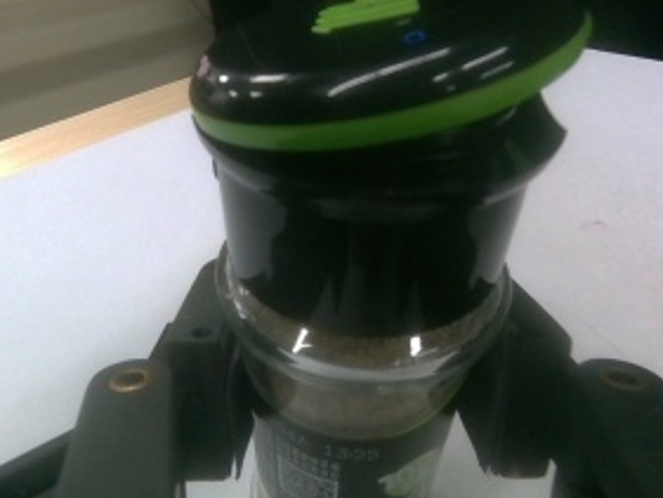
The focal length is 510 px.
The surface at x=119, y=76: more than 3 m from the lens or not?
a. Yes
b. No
b
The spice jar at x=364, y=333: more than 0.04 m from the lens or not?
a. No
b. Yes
b
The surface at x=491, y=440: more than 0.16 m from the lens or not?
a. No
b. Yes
a
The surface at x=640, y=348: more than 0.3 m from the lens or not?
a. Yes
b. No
b
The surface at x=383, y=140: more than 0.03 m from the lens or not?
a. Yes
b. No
a
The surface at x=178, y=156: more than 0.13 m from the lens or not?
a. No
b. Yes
b
